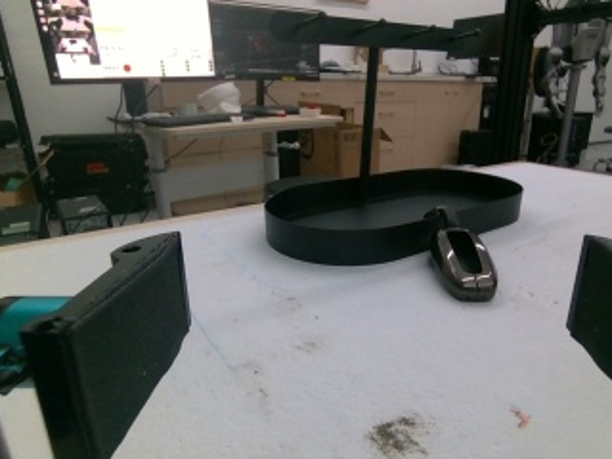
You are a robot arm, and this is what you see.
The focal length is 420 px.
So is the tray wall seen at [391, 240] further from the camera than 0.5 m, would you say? no
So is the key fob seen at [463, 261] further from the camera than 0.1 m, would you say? yes
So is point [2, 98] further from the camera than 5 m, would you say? no
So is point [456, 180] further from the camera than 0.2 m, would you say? yes
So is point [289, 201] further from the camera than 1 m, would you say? no
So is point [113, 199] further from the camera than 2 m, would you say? yes
